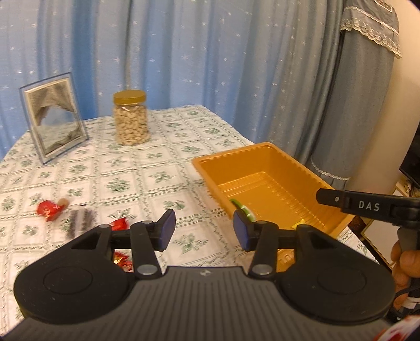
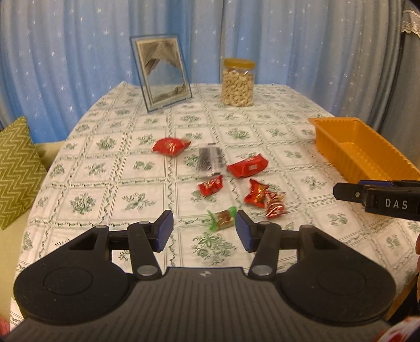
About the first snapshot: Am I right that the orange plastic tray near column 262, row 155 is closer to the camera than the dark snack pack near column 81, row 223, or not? No.
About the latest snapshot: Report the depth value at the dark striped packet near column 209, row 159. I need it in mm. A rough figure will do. Around 330 mm.
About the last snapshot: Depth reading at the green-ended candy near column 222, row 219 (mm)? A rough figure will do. Around 246 mm.
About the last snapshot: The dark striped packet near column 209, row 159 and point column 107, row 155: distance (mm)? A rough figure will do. Around 211 mm.
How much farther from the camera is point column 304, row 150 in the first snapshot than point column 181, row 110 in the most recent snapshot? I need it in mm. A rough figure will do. 777 mm.
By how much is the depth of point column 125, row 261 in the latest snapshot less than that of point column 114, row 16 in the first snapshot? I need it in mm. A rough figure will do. 277 mm.
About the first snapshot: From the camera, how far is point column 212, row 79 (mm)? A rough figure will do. Around 887 mm.
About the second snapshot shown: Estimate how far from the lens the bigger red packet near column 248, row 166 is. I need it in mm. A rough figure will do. Around 315 mm.
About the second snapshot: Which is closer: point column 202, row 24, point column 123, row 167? Point column 123, row 167.
